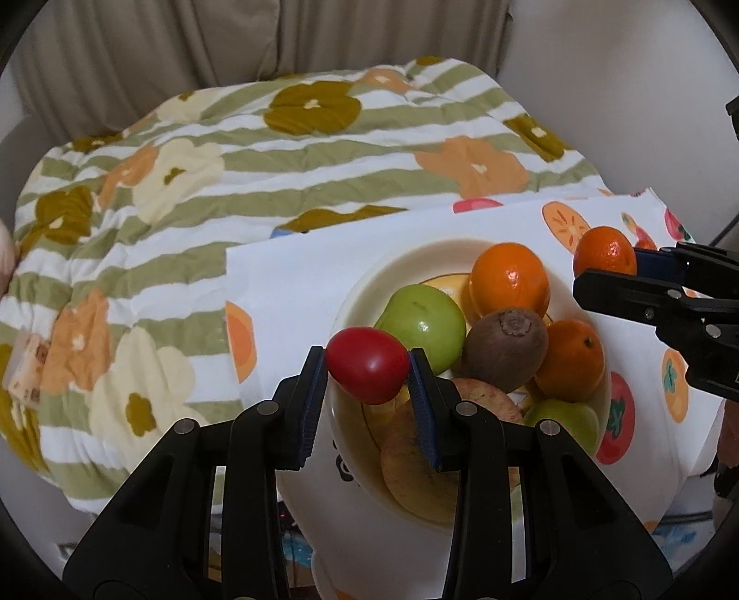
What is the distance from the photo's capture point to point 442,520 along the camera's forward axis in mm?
94

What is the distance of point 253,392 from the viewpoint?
162mm

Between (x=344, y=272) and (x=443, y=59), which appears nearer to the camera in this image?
(x=344, y=272)

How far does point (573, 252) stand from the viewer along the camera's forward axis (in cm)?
24.3

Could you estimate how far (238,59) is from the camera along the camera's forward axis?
0.662 m

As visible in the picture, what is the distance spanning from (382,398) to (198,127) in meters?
0.840

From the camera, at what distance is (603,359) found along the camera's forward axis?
135mm

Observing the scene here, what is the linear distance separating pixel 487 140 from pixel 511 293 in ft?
2.123

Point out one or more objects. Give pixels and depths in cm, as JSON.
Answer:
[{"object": "green apple", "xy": [424, 325], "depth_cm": 14.3}, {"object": "kiwi", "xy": [506, 349], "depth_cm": 12.7}, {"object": "cream bowl", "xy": [353, 297], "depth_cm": 16.8}, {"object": "small red tomato", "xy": [366, 364], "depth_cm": 10.4}, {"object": "orange", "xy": [510, 279], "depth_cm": 15.8}, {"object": "mandarin", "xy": [602, 251], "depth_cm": 9.4}]

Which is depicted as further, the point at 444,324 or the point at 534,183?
the point at 534,183

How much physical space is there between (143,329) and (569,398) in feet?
1.807

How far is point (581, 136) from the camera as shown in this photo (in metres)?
0.757

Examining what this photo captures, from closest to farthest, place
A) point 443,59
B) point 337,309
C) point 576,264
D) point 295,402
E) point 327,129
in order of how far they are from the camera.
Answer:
point 295,402
point 576,264
point 337,309
point 327,129
point 443,59

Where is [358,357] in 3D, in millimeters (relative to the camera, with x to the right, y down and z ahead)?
(-3, 28, 106)

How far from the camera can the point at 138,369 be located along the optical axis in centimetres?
33.1

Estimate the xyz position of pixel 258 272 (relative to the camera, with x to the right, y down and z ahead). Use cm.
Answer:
(-8.8, -0.9, 21.9)

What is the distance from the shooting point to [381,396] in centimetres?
10.7

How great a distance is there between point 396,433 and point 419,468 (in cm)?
1.9
